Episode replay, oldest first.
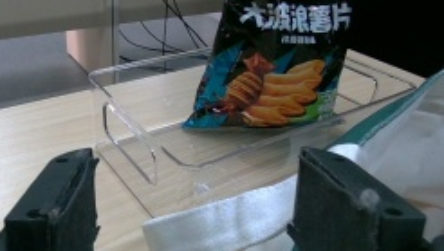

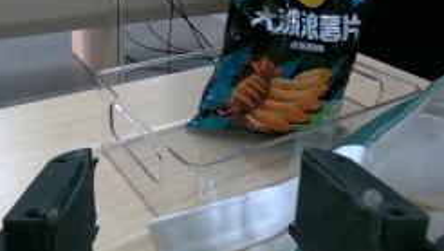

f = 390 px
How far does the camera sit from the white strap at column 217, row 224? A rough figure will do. Looks like 178 mm.
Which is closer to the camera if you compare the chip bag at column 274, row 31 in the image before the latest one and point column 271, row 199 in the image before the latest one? Point column 271, row 199 in the image before the latest one is closer.
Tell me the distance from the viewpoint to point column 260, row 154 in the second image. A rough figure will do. 276 mm or so.
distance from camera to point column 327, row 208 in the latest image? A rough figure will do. 92 mm, roughly.
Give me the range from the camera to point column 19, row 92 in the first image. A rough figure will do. 1701 mm, roughly.
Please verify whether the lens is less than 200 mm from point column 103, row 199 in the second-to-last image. No.
